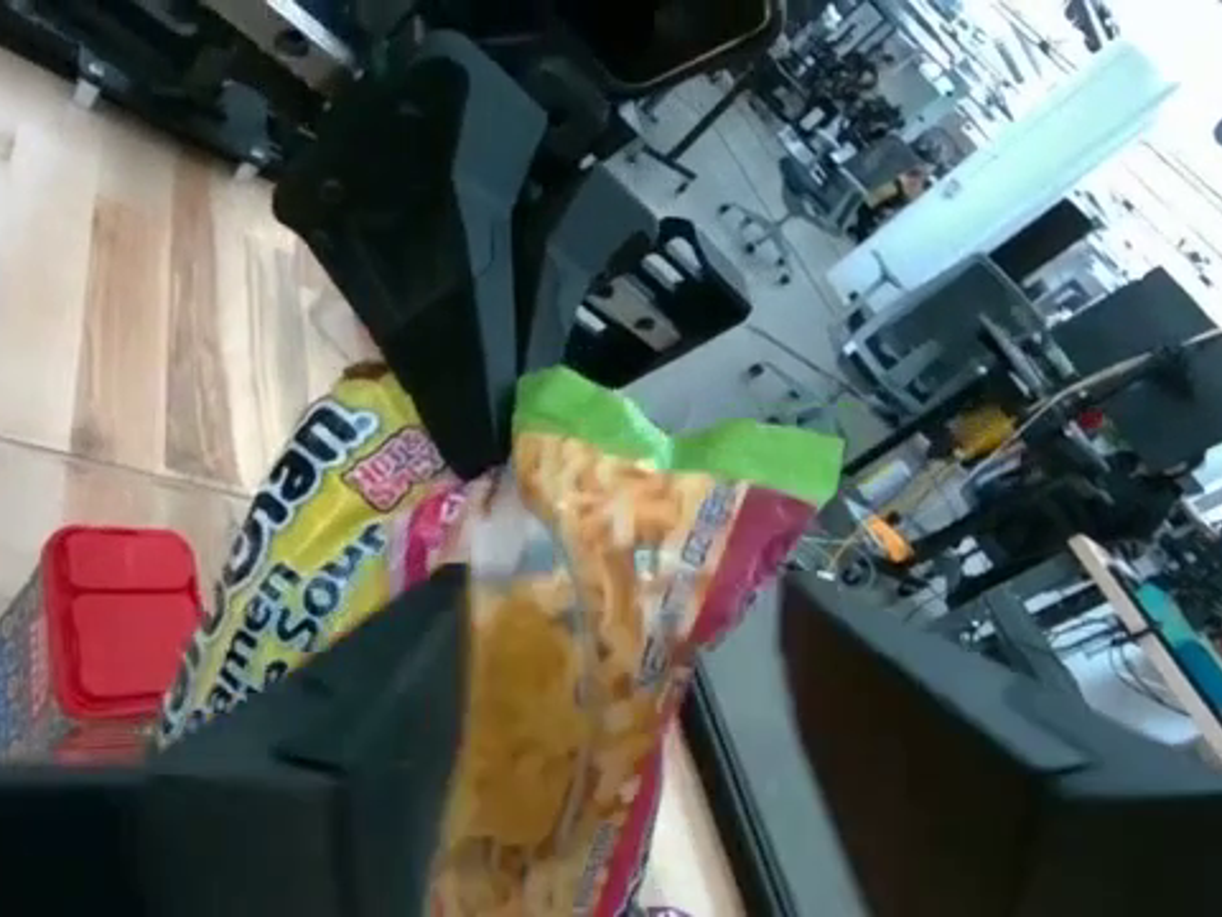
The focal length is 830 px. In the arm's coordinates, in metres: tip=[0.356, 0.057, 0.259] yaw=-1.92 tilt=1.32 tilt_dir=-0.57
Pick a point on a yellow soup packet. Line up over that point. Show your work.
Yellow soup packet: at (286, 612)
Where the gripper would land: (482, 711)
Gap right in the picture ≈ -0.024 m
Gap up in the picture ≈ 0.027 m
Picture right, in the arm's axes = (cos(yaw), sin(yaw)) = (cos(-1.92), sin(-1.92)) = (-0.342, -0.940)
Picture up, in the arm's axes = (-sin(yaw), cos(yaw)) = (0.940, -0.342)
Move = gap right * picture right + gap up * picture up = -0.024 * (-0.342, -0.940) + 0.027 * (0.940, -0.342) = (0.034, 0.013) m
New position = tip + move = (0.356, 0.057) + (0.034, 0.013) = (0.390, 0.070) m
Length of the move = sqrt(0.034^2 + 0.013^2) = 0.036 m
Lined up before moving (within 0.02 m)? 0.036 >= 0.02, so no
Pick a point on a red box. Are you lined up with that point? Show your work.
Red box: at (123, 607)
Where the gripper would land: (482, 711)
Gap right in the picture ≈ -0.036 m
Gap up in the picture ≈ 0.101 m
Picture right, in the arm's axes = (cos(yaw), sin(yaw)) = (cos(-1.92), sin(-1.92)) = (-0.342, -0.940)
Picture up, in the arm's axes = (-sin(yaw), cos(yaw)) = (0.940, -0.342)
Move = gap right * picture right + gap up * picture up = -0.036 * (-0.342, -0.940) + 0.101 * (0.940, -0.342) = (0.107, -0.001) m
New position = tip + move = (0.356, 0.057) + (0.107, -0.001) = (0.463, 0.056) m
Length of the move = sqrt(0.107^2 + (-0.001)^2) = 0.107 m
Lined up (within 0.02 m)? 0.107 >= 0.02, so no
